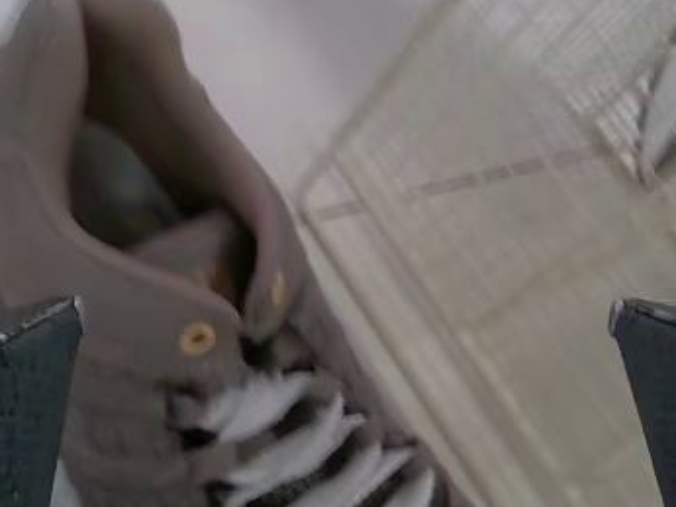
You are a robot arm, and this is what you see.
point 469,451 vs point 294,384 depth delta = 10.9 cm.
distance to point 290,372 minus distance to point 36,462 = 11.5 cm.
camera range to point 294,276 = 20.0 cm.
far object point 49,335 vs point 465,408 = Point 465,408.
